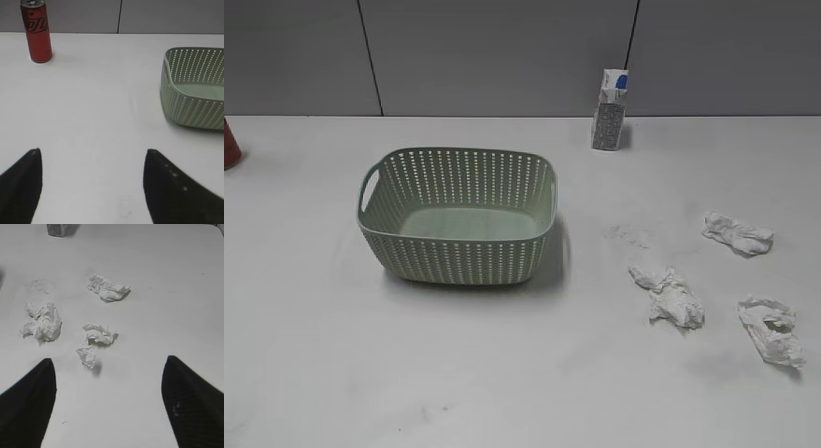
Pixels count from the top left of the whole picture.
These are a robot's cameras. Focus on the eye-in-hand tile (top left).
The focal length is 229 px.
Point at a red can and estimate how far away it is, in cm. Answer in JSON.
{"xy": [36, 31], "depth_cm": 51.1}
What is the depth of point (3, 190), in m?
0.079
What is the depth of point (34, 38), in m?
0.523
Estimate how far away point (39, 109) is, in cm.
46.1
